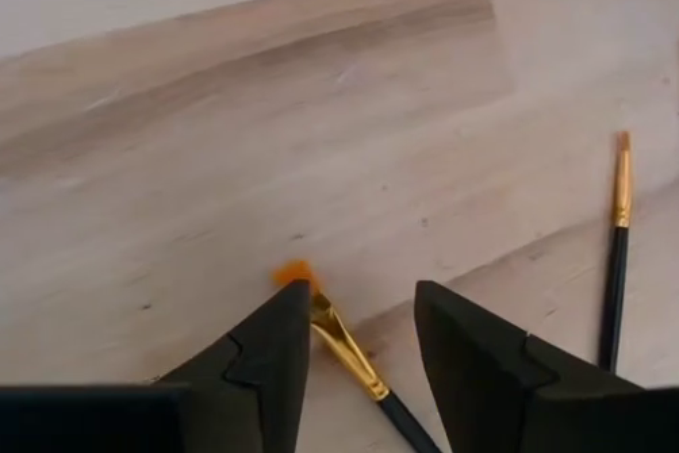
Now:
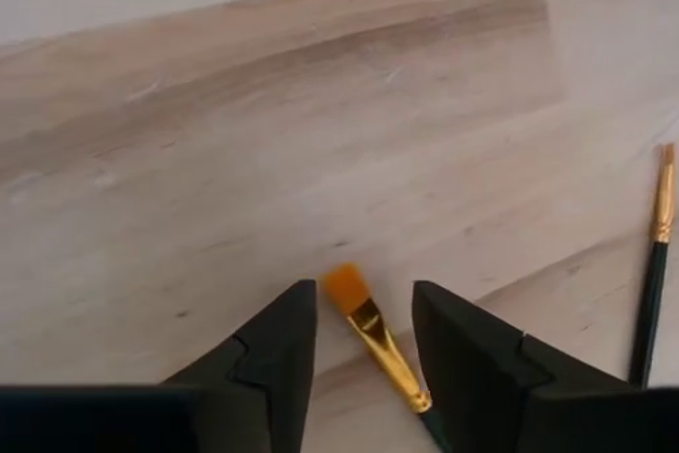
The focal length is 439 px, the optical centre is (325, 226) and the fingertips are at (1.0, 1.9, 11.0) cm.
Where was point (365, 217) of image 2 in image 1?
[323, 209]
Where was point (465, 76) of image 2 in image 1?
[415, 73]
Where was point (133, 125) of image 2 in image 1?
[96, 130]
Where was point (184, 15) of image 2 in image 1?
[140, 30]
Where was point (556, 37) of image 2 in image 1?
[503, 33]
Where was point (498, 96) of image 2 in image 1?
[448, 91]
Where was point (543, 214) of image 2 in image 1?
[499, 202]
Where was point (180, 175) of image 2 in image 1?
[143, 175]
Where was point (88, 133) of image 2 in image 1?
[54, 139]
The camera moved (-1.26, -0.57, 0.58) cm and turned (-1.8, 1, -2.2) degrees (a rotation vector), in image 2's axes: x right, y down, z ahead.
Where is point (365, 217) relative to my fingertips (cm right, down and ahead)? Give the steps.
Same point in image 1: (323, 209)
Lens distortion: small
With the camera's turn undone = (323, 209) rotated by (1.8, -1, 2.2) degrees = (316, 195)
Parallax in x = 316 − 365 = -49 px
Pixels from centre = 316 − 325 = -9 px
Depth = (focal length × move right − pixels from centre × move ahead) / parallax = (439 × (-1.26) − (-9) × 0.58) / (-49) = (-553.14 − (-5.22)) / (-49) = -547.92 / (-49) = 11.2 cm
Right of the camera = (x − centre x) × depth / focal length = (365 − 325) × 11.2 / 439 = 1.0 cm
Down from the camera = (y − centre y) × depth / focal length = (217 − 226) × 11.2 / 439 = -0.2 cm
Offset = (right, down, depth) − fingertips = (1.0, -0.2, 11.2) − (1.0, 1.9, 11.0) = (0.0, -2.1, 0.2) cm
Is that point where the fingertips would close? no
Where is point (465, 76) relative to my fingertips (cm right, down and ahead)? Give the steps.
Same point in image 1: (415, 73)
Lens distortion: small
With the camera's turn undone = (415, 73) rotated by (1.8, -1, 2.2) degrees = (414, 61)
Parallax in x = 414 − 465 = -51 px
Pixels from centre = 414 − 325 = 89 px
Depth = (focal length × move right − pixels from centre × move ahead) / parallax = (439 × (-1.26) − 89 × 0.58) / (-51) = (-553.14 − 51.62) / (-51) = -604.76 / (-51) = 11.9 cm
Right of the camera = (x − centre x) × depth / focal length = (465 − 325) × 11.9 / 439 = 3.8 cm
Down from the camera = (y − centre y) × depth / focal length = (76 − 226) × 11.9 / 439 = -4.1 cm
Offset = (right, down, depth) − fingertips = (3.8, -4.1, 11.9) − (1.0, 1.9, 11.0) = (2.8, -6.0, 0.9) cm
Is that point where the fingertips would close? no
